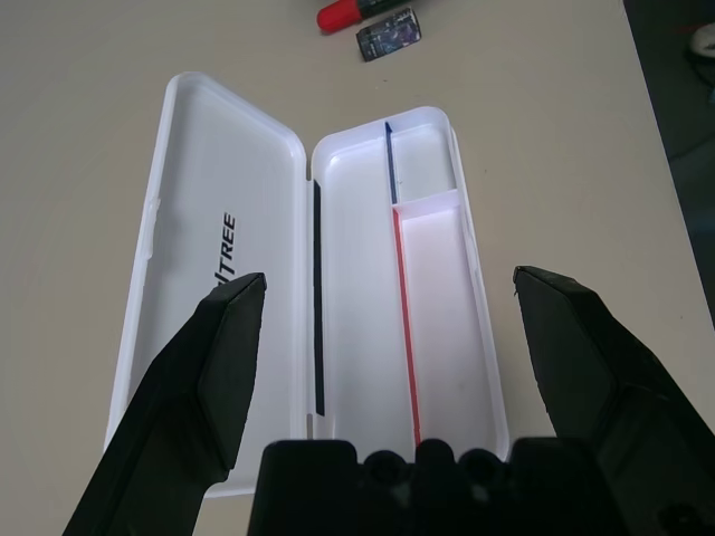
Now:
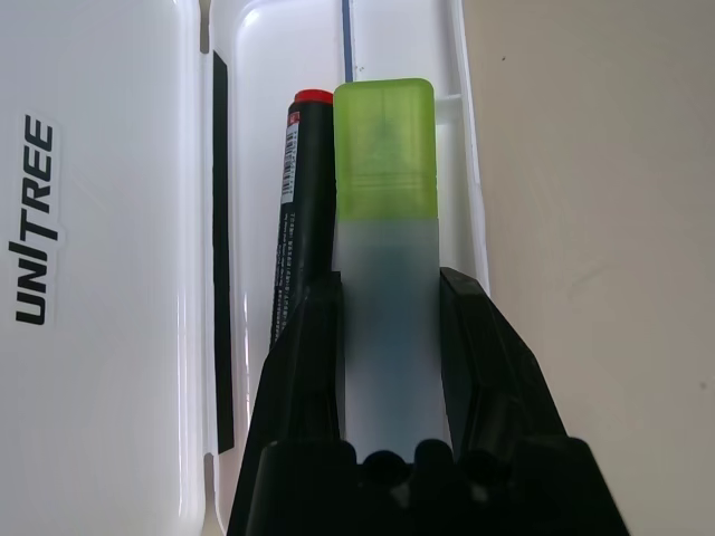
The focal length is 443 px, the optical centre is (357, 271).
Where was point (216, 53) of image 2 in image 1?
[315, 180]
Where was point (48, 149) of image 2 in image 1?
[232, 228]
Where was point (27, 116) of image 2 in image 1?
[225, 213]
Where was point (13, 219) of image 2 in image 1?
[217, 261]
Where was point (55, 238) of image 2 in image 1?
[233, 273]
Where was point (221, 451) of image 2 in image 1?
[317, 414]
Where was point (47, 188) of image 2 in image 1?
[231, 247]
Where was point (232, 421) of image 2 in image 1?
[323, 398]
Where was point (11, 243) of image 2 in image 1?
[216, 273]
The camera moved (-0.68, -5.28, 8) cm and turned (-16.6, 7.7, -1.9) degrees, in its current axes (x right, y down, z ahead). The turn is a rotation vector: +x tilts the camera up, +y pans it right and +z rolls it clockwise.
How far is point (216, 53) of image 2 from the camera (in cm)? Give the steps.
Match in image 1: (315, 180)
Lens distortion: small
With the camera's turn undone = (315, 180) rotated by (16.6, -7.7, 1.9) degrees = (251, 26)
Disparity in x = 251 - 216 = 35 px
Pixels from centre = 251 - 357 = -106 px
Depth = (focal length * move right - pixels from centre * move ahead) / disparity = (443 * (-0.68) - (-106) * 8) / 35 = (-301.24 - (-848)) / 35 = 546.76 / 35 = 15.6 cm
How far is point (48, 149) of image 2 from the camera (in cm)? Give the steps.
Match in image 1: (232, 228)
Lens distortion: small
With the camera's turn undone = (232, 228) rotated by (16.6, -7.7, 1.9) degrees = (156, 79)
Disparity in x = 156 - 48 = 108 px
Pixels from centre = 156 - 357 = -201 px
Depth = (focal length * move right - pixels from centre * move ahead) / disparity = (443 * (-0.68) - (-201) * 8) / 108 = (-301.24 - (-1608)) / 108 = 1306.76 / 108 = 12.1 cm
